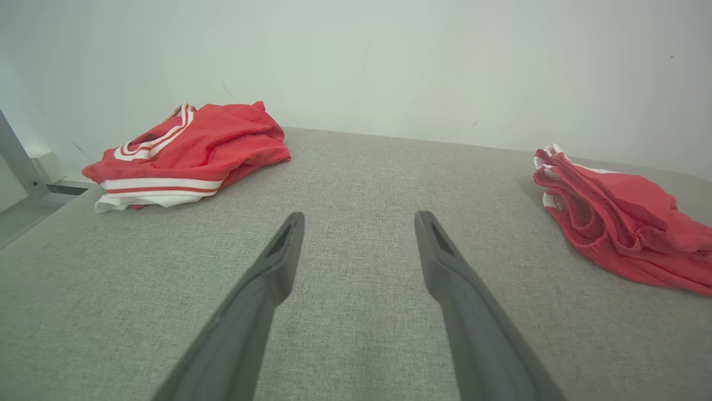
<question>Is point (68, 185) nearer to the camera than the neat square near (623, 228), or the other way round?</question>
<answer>The neat square near (623, 228)</answer>
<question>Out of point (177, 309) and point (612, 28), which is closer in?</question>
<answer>Point (177, 309)</answer>
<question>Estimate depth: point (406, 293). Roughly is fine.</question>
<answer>Approx. 21 centimetres</answer>
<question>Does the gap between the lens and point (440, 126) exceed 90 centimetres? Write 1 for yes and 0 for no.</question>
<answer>0</answer>
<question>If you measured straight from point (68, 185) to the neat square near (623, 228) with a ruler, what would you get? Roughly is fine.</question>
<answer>Approx. 125 centimetres</answer>
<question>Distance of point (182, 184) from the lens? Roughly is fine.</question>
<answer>Approx. 26 centimetres</answer>
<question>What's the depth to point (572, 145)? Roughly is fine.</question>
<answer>Approx. 65 centimetres</answer>
